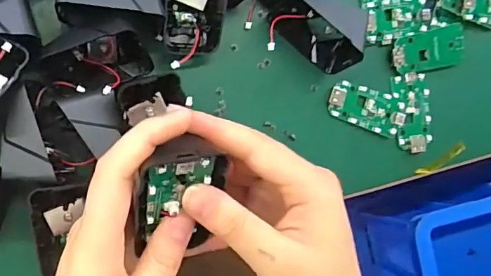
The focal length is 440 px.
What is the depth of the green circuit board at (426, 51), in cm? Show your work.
Opposite edges: (390, 57), (463, 42)
Physical size ≈ 5.9 cm
Size in pixels = √((463 − 390)² + (57 − 42)²) = 75 px
Depth = focal length × physical size ÷ size in pixels = 440 × 5.9 ÷ 75 = 34.6 cm
